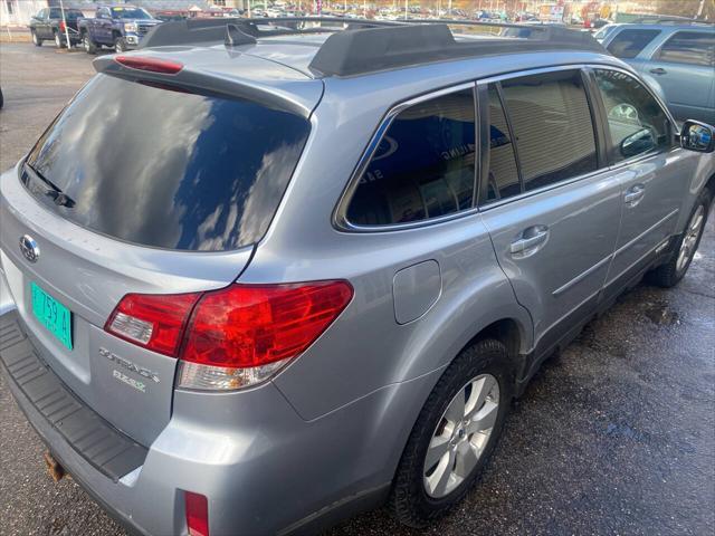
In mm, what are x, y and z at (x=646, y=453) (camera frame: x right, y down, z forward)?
(1353, 872, 2688)

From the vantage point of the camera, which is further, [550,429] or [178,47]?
[550,429]

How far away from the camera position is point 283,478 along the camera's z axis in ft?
5.06

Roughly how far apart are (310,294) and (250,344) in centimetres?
20

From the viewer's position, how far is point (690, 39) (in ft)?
29.1

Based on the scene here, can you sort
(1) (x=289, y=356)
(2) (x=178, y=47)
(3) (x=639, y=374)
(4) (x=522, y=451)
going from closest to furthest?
(1) (x=289, y=356)
(2) (x=178, y=47)
(4) (x=522, y=451)
(3) (x=639, y=374)

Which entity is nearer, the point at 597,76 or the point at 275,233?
the point at 275,233

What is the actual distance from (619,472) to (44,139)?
2.79 meters

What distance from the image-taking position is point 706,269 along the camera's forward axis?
193 inches

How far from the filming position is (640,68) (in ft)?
30.0

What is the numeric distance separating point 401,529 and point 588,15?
50.7 metres

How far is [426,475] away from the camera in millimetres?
2141

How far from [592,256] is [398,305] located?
4.99 feet

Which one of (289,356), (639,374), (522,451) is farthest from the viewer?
(639,374)

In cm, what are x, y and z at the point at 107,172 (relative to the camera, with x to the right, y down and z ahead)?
(-78, -30, 179)

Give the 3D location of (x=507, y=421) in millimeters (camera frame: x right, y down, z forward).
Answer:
(752, 769, 2871)

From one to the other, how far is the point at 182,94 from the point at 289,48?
0.51 metres

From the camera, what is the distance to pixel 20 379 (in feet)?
6.60

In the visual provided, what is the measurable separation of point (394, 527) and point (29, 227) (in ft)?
5.61

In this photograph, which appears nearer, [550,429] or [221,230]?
[221,230]

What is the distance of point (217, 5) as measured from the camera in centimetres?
5066

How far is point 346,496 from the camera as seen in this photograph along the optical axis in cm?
177

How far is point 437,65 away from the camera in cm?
200
